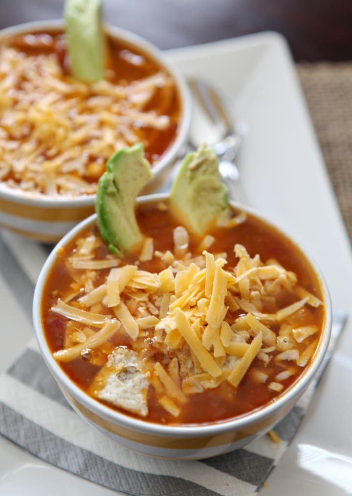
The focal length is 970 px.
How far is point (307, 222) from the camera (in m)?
0.547
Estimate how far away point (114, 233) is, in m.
0.452
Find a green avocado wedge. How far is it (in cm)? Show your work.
Location: (122, 198)
Opposite edges: (115, 252), (128, 148)
Size in pixels = sqrt((128 - 115)**2 + (252 - 148)**2) = 105 px
Real size ~ 4.9 cm
Distance from the camera = focal length * real size / size in pixels = 970 * 4.9 / 105 = 45.3 cm
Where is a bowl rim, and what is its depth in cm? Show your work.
Location: (182, 428)
Opposite edges: (37, 341), (320, 361)
Size in pixels = sqrt((320 - 37)**2 + (361 - 341)**2) = 284 px
Real size ~ 11.7 cm
Distance from the camera = focal length * real size / size in pixels = 970 * 11.7 / 284 = 40.0 cm
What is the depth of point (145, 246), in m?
0.455
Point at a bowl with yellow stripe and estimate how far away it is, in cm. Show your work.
Location: (182, 432)
Opposite edges: (45, 361), (304, 390)
Size in pixels = sqrt((304 - 45)**2 + (390 - 361)**2) = 261 px
Real size ~ 10.8 cm
Distance from the camera = focal length * real size / size in pixels = 970 * 10.8 / 261 = 40.1 cm
